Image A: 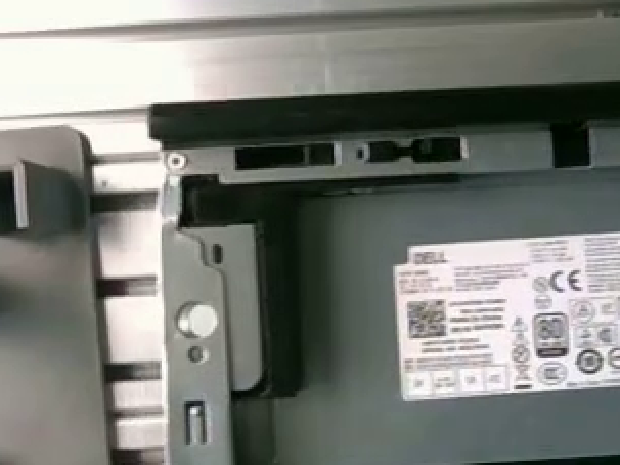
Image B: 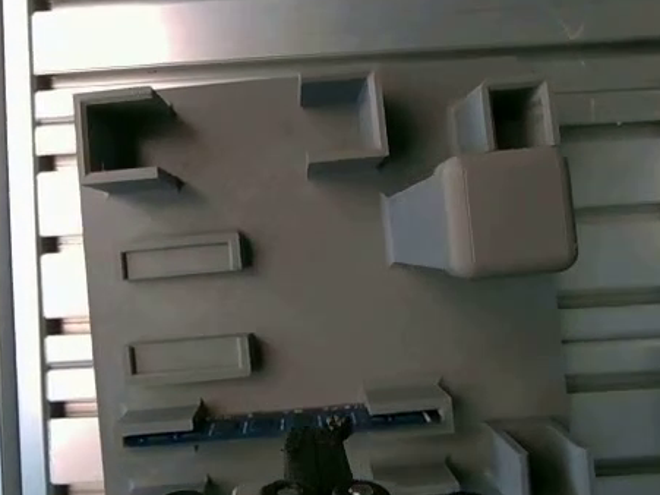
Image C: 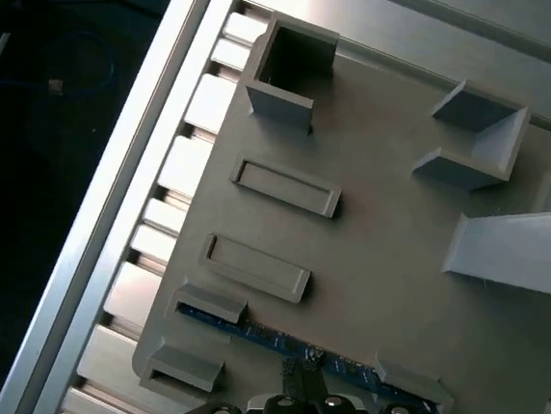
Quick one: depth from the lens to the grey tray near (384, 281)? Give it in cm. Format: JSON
{"answer_cm": 20.5}
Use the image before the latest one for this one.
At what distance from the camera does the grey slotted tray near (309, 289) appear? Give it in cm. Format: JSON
{"answer_cm": 27.0}
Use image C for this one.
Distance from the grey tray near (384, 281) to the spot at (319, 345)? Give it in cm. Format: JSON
{"answer_cm": 5.0}
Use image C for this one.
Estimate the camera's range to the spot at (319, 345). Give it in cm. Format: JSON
{"answer_cm": 20.4}
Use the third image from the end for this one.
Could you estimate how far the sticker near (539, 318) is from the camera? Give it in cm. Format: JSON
{"answer_cm": 21.9}
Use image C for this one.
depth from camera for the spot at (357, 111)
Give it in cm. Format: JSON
{"answer_cm": 21.1}
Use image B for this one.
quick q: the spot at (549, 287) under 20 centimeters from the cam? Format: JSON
{"answer": false}
